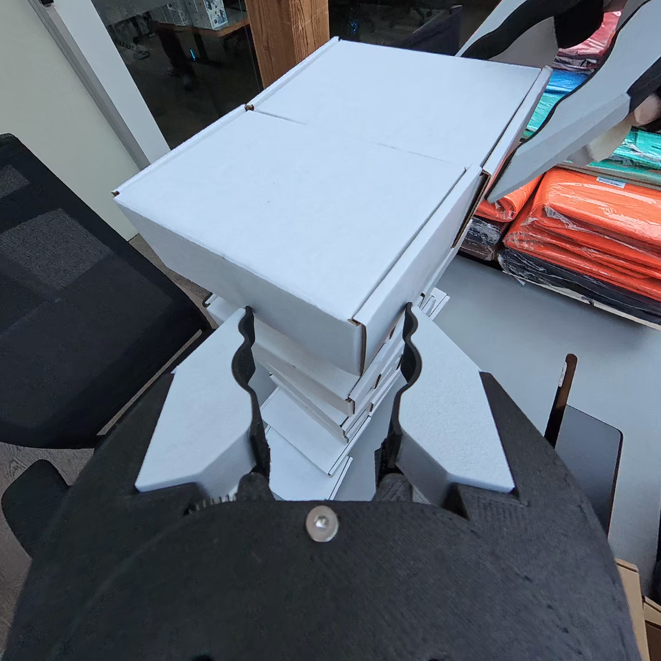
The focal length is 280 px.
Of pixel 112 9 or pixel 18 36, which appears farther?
pixel 112 9

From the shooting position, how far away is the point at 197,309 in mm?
832

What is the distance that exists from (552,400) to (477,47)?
1.929 feet

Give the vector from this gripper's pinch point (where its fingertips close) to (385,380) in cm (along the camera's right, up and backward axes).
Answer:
(6.0, -6.9, -14.8)

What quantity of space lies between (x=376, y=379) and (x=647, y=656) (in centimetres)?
32.3

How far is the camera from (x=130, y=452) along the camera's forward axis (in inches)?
2.61

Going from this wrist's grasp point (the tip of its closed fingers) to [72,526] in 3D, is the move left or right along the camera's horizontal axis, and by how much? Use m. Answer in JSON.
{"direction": "left", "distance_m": 0.049}

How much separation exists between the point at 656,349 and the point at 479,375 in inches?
31.40

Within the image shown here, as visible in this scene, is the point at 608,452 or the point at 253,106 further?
the point at 608,452

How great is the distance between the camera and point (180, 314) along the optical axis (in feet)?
2.560

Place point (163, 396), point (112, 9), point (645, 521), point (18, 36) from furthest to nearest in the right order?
point (112, 9)
point (18, 36)
point (645, 521)
point (163, 396)

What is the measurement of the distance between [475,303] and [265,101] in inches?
24.67

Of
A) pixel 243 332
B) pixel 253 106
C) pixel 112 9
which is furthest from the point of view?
pixel 112 9

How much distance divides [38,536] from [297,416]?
1.721 ft

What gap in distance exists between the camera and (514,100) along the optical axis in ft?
0.506

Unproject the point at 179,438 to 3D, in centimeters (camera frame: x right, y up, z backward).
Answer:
(-3.8, -2.7, -6.9)

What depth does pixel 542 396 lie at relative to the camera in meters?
0.546

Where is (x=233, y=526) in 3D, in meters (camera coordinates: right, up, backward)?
(-0.017, -0.035, -0.050)

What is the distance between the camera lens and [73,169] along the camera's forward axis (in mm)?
1557

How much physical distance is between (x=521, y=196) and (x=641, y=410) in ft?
1.539

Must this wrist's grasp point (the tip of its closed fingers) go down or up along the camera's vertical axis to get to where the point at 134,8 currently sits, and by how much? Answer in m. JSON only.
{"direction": "up", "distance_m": 1.687}

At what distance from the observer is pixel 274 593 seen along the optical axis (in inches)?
1.67

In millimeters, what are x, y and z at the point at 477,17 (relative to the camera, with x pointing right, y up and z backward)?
(1993, 4249, -3764)

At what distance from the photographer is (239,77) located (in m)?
3.288

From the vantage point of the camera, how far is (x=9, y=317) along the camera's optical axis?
1.727 ft

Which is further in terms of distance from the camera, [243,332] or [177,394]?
[243,332]

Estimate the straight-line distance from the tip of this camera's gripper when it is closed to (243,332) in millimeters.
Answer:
54
